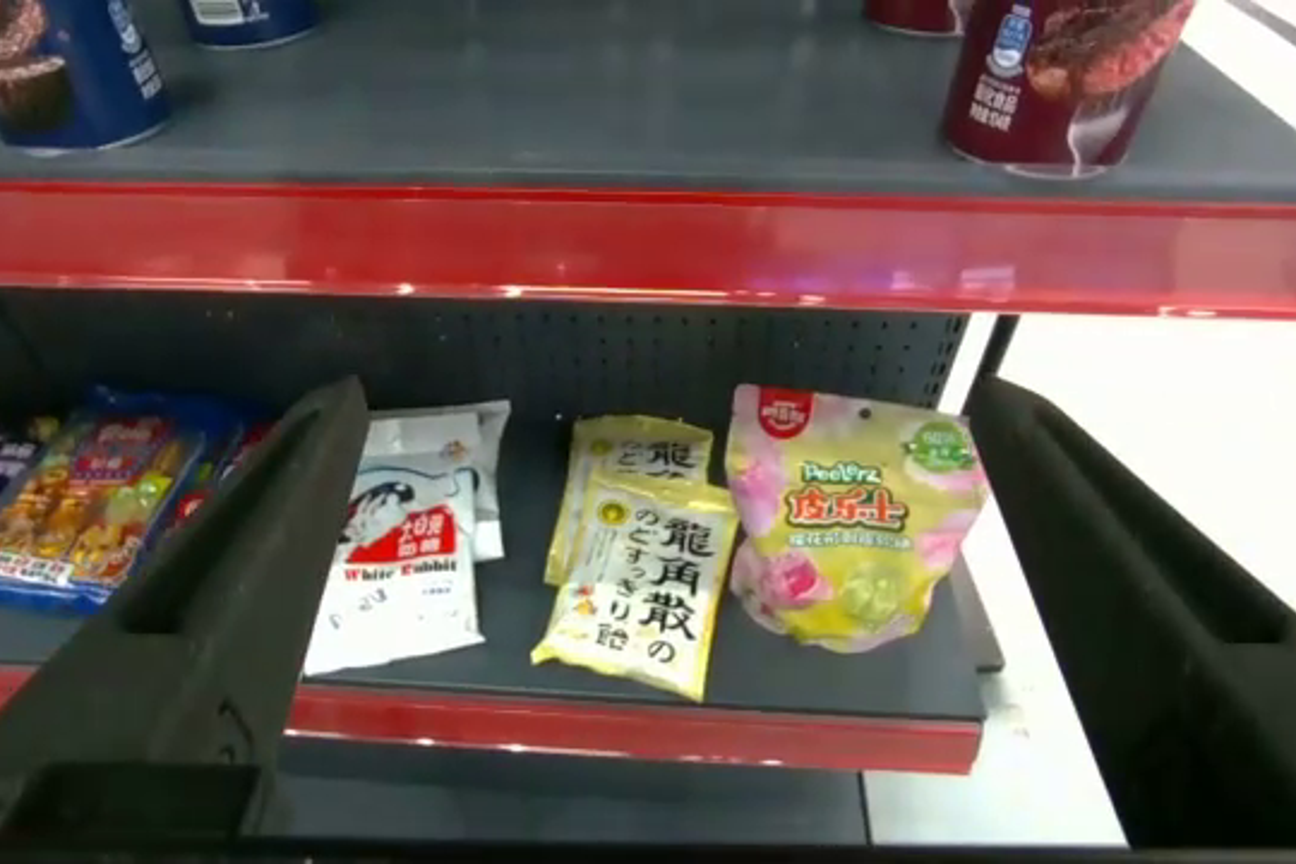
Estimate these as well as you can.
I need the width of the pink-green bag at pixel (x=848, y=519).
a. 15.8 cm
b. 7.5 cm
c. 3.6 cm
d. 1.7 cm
a.
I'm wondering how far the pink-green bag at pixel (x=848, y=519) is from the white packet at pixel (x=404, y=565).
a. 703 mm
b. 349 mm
b.
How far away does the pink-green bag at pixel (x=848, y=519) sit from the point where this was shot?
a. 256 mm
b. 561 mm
b.
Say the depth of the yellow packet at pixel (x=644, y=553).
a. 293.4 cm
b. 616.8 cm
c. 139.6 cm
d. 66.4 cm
d.
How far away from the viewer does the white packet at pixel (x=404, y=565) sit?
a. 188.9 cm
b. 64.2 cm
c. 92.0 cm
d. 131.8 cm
b.
